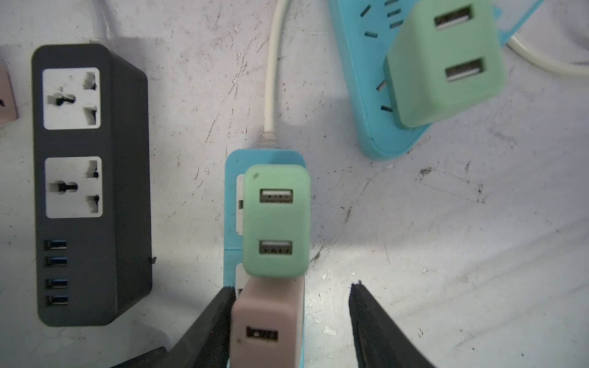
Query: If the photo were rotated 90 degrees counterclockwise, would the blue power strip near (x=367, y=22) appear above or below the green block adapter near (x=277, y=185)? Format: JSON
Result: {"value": "above"}
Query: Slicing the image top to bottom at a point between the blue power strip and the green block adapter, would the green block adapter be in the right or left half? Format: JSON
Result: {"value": "left"}
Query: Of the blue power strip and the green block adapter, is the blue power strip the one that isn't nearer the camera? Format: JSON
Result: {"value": "yes"}
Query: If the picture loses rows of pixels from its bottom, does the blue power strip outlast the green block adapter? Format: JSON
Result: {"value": "yes"}
